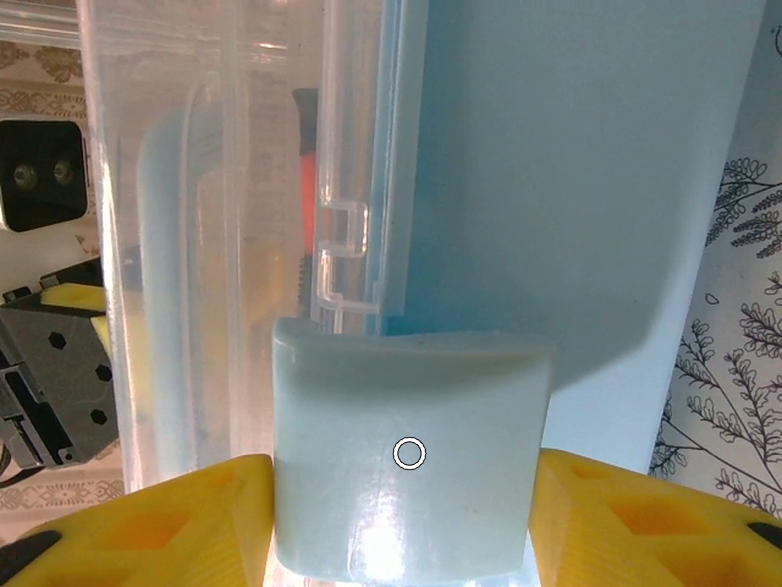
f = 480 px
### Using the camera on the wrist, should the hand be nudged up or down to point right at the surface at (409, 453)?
up

